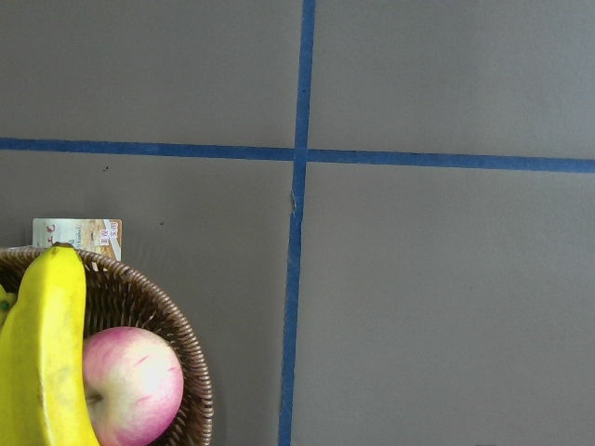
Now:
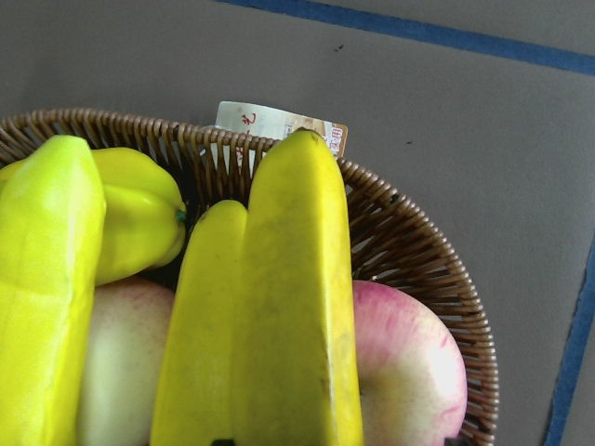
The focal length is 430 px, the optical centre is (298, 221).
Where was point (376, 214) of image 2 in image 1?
[123, 282]
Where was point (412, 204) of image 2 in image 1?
[137, 274]
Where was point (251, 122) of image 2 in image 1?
[52, 230]
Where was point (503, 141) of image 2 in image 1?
[219, 212]
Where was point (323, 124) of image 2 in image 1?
[103, 221]
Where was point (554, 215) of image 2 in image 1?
[260, 255]
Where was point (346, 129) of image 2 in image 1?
[120, 221]
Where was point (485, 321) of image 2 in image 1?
[193, 338]
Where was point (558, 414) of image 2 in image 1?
[287, 387]
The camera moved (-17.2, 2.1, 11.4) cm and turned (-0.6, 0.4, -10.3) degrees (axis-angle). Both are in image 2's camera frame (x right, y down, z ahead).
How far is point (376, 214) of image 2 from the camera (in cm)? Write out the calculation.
In image 1: (123, 282)
Lens distortion: small
With the camera's turn undone = (123, 282) rotated by (0.6, -0.4, 10.3) degrees = (112, 245)
Shift in x = 112 − 376 = -264 px
Pixels from centre = 112 − 298 = -186 px
Depth = (focal length × move right − pixels from centre × move ahead) / shift = (430 × (-17.2) − (-186) × 11.4) / (-264) = (-7396 − (-2120.4)) / (-264) = -5275.6 / (-264) = 20.0 cm
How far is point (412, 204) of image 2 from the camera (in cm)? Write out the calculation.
In image 1: (137, 274)
Lens distortion: small
With the camera's turn undone = (137, 274) rotated by (0.6, -0.4, 10.3) degrees = (127, 240)
Shift in x = 127 − 412 = -285 px
Pixels from centre = 127 − 298 = -171 px
Depth = (focal length × move right − pixels from centre × move ahead) / shift = (430 × (-17.2) − (-171) × 11.4) / (-285) = (-7396 − (-1949.4)) / (-285) = -5446.6 / (-285) = 19.1 cm
